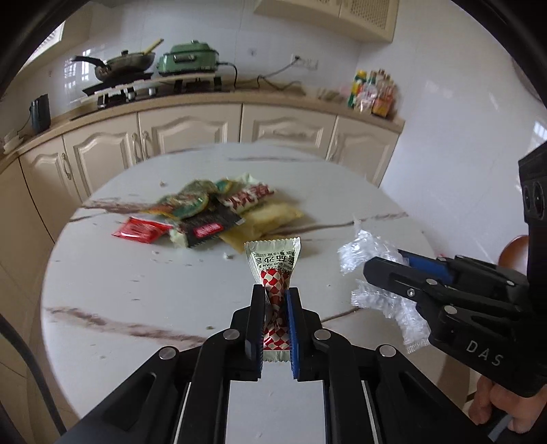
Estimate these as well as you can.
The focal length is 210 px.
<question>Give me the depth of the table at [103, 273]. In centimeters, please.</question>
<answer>Estimated at 20.3 cm.</answer>
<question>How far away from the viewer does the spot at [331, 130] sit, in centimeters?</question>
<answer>Estimated at 92.0 cm.</answer>
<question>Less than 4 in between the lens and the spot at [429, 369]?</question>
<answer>nope</answer>
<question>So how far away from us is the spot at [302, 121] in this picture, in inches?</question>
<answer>Maybe 33.9 in.</answer>
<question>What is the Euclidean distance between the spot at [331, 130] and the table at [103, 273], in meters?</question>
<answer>1.023 m or so.</answer>
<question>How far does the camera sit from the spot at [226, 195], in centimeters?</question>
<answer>I'd estimate 30.4 cm.</answer>
